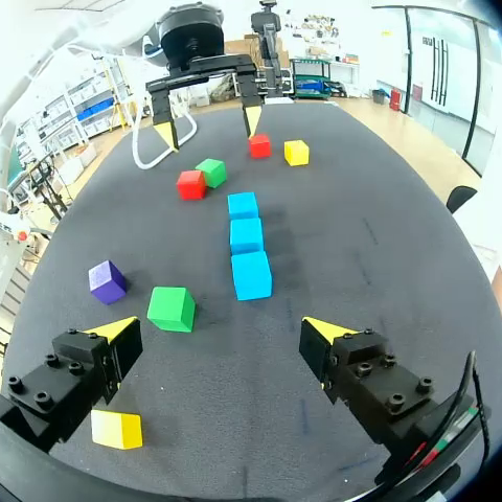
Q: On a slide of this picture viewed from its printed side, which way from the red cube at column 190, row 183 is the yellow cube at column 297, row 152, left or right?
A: Right.
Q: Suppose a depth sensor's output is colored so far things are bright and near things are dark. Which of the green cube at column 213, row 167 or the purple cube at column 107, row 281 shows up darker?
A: The purple cube.
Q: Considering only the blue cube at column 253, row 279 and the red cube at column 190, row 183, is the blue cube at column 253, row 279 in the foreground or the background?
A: The foreground.
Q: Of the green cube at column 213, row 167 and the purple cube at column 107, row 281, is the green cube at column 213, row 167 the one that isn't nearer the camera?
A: Yes.
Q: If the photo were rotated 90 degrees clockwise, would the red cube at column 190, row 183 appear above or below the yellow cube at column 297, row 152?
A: Above.
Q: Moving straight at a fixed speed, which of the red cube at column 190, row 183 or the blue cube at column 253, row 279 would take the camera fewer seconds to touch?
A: The blue cube.
